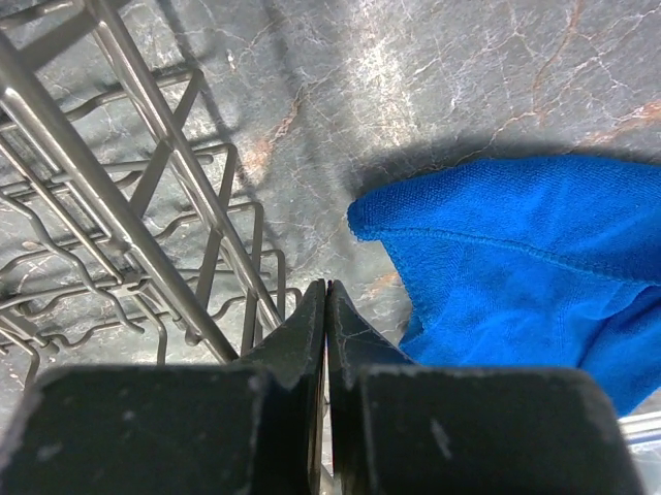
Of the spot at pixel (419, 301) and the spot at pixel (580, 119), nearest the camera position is the spot at pixel (580, 119).
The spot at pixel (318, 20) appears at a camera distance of 133mm.
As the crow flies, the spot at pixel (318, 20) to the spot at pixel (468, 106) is 66mm.
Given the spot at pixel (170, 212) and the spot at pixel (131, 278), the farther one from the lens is the spot at pixel (131, 278).
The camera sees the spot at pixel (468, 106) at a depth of 157mm.
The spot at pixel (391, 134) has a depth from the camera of 163mm.
